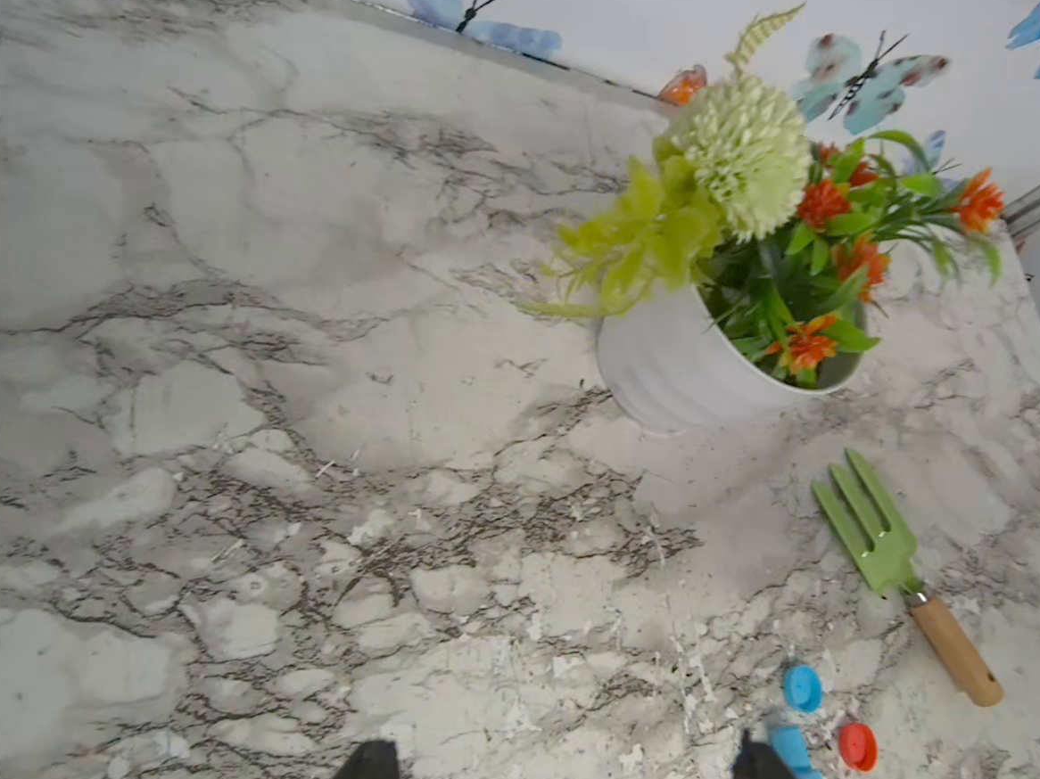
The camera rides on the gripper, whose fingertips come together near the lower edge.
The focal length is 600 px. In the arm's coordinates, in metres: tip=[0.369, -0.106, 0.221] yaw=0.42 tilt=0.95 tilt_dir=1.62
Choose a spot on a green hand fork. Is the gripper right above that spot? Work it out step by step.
Green hand fork: pixel (888, 566)
Where the gripper would land: (350, 717)
Offset right in the picture ≈ 0.374 m
Offset up in the picture ≈ 0.088 m
Picture right, in the arm's axes = (cos(yaw), sin(yaw)) = (cos(0.42), sin(0.42)) = (0.913, 0.408)
Picture up, in the arm's axes = (-sin(yaw), cos(yaw)) = (-0.408, 0.913)
Move = offset right × picture right + offset up × picture up = 0.374 × (0.913, 0.408) + 0.088 × (-0.408, 0.913) = (0.306, 0.233) m
Target = tip + move = (0.369, -0.106) + (0.306, 0.233) = (0.675, 0.127) m
Length of the move = √(0.306² + 0.233²) = 0.385 m
Lined up (within 0.02 m)? 0.385 ≥ 0.02, so no
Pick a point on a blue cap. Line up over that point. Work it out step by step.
Blue cap: pixel (802, 688)
Where the gripper would land: (350, 717)
Offset right in the picture ≈ 0.275 m
Offset up in the picture ≈ 0.010 m
Picture right, in the arm's axes = (cos(yaw), sin(yaw)) = (cos(0.42), sin(0.42)) = (0.913, 0.408)
Picture up, in the arm's axes = (-sin(yaw), cos(yaw)) = (-0.408, 0.913)
Move = offset right × picture right + offset up × picture up = 0.275 × (0.913, 0.408) + 0.010 × (-0.408, 0.913) = (0.247, 0.121) m
Target = tip + move = (0.369, -0.106) + (0.247, 0.121) = (0.616, 0.015) m
Length of the move = √(0.247² + 0.121²) = 0.275 m
Lined up to begin with (within 0.02 m)? 0.275 ≥ 0.02, so no
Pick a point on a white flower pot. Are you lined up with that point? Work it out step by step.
White flower pot: pixel (677, 371)
Where the gripper would land: (350, 717)
Offset right in the picture ≈ 0.131 m
Offset up in the picture ≈ 0.152 m
Picture right, in the arm's axes = (cos(yaw), sin(yaw)) = (cos(0.42), sin(0.42)) = (0.913, 0.408)
Picture up, in the arm's axes = (-sin(yaw), cos(yaw)) = (-0.408, 0.913)
Move = offset right × picture right + offset up × picture up = 0.131 × (0.913, 0.408) + 0.152 × (-0.408, 0.913) = (0.058, 0.192) m
Target = tip + move = (0.369, -0.106) + (0.058, 0.192) = (0.427, 0.086) m
Length of the move = √(0.058² + 0.192²) = 0.201 m
Lined up (within 0.02 m)? 0.201 ≥ 0.02, so no
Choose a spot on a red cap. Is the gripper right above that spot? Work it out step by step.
Red cap: pixel (858, 747)
Where the gripper would land: (350, 717)
Offset right in the picture ≈ 0.320 m
Offset up in the picture ≈ -0.024 m
Picture right, in the arm's axes = (cos(yaw), sin(yaw)) = (cos(0.42), sin(0.42)) = (0.913, 0.408)
Picture up, in the arm's axes = (-sin(yaw), cos(yaw)) = (-0.408, 0.913)
Move = offset right × picture right + offset up × picture up = 0.320 × (0.913, 0.408) + (-0.024) × (-0.408, 0.913) = (0.302, 0.109) m
Target = tip + move = (0.369, -0.106) + (0.302, 0.109) = (0.671, 0.003) m
Length of the move = √(0.302² + 0.109²) = 0.321 m
Lined up (within 0.02 m)? 0.321 ≥ 0.02, so no
